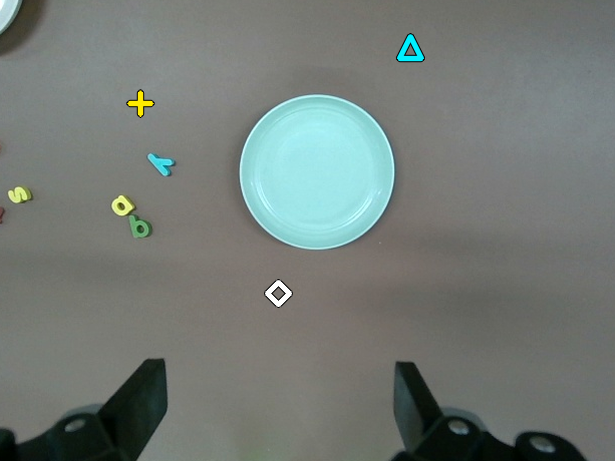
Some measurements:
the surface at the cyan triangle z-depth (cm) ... 48.6
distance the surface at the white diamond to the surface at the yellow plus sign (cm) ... 31.7
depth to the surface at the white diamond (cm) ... 56.5
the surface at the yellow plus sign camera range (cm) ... 50.5
